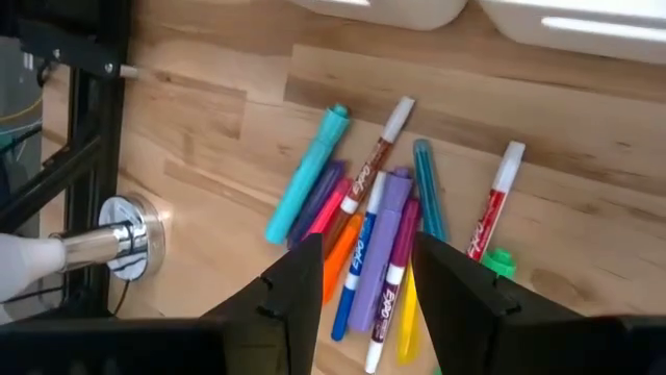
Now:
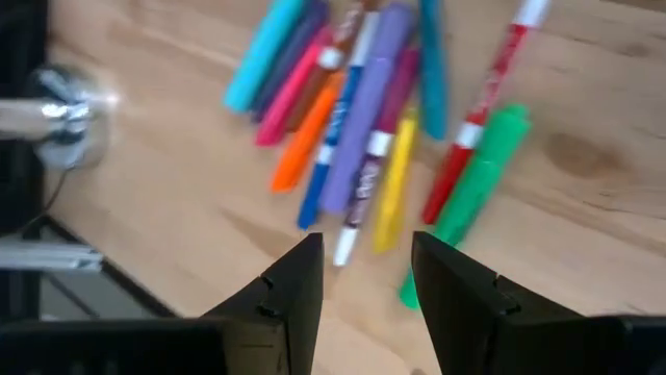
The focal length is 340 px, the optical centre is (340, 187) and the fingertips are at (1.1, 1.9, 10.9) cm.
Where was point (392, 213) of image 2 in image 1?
[410, 330]
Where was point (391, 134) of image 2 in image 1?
[404, 267]
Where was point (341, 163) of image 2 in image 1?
[365, 289]
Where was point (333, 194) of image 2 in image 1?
[360, 314]
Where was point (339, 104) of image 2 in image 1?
[359, 242]
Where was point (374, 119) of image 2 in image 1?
[388, 255]
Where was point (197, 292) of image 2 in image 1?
out of view
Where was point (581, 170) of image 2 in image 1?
[562, 298]
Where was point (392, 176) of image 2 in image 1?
[408, 299]
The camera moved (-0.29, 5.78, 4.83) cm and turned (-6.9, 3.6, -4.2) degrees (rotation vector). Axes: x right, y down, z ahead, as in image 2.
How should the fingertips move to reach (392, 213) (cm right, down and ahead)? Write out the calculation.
Match in image 1: (410, 330)
Lens distortion: small
Without the rotation = (410, 330) rotated by (6.9, -3.6, 4.2) degrees = (377, 286)
Disparity in y = 286 - 213 = 73 px
Pixels from centre = 286 - 187 = 99 px
Depth = (focal length * move down - pixels from centre * move ahead) / disparity = (340 * 5.78 - 99 * 4.83) / 73 = (1965.2 - 478.17) / 73 = 1487.03 / 73 = 20.4 cm
Right of the camera = (x - centre x) * depth / focal length = (392 - 340) * 20.4 / 340 = 3.1 cm
Down from the camera = (y - centre y) * depth / focal length = (213 - 187) * 20.4 / 340 = 1.6 cm
Offset = (right, down, depth) - fingertips = (3.1, 1.6, 20.4) - (1.1, 1.9, 10.9) = (2.0, -0.3, 9.5) cm
If I closed now, would that point be between the fingertips? no
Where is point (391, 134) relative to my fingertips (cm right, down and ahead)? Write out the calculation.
Match in image 1: (404, 267)
Lens distortion: small
Without the rotation = (404, 267) rotated by (6.9, -3.6, 4.2) degrees = (377, 228)
Disparity in y = 228 - 134 = 94 px
Pixels from centre = 228 - 187 = 41 px
Depth = (focal length * move down - pixels from centre * move ahead) / disparity = (340 * 5.78 - 41 * 4.83) / 94 = (1965.2 - 198.03) / 94 = 1767.17 / 94 = 18.8 cm
Right of the camera = (x - centre x) * depth / focal length = (391 - 340) * 18.8 / 340 = 2.8 cm
Down from the camera = (y - centre y) * depth / focal length = (134 - 187) * 18.8 / 340 = -2.9 cm
Offset = (right, down, depth) - fingertips = (2.8, -2.9, 18.8) - (1.1, 1.9, 10.9) = (1.7, -4.8, 7.9) cm
If I closed now, would that point be between the fingertips? no
